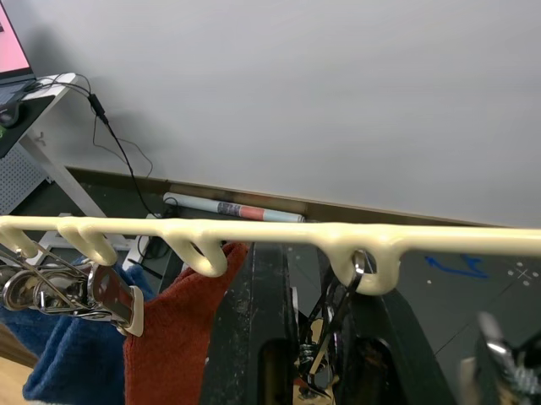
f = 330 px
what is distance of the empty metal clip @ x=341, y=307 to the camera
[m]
0.069 metres
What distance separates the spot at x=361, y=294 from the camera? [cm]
6.8 centimetres
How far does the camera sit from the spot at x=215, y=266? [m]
0.080 metres
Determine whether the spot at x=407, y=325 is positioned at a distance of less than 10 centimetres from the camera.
yes
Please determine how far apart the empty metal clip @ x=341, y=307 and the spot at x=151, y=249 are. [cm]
129.2 centimetres
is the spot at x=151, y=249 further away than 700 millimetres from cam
yes
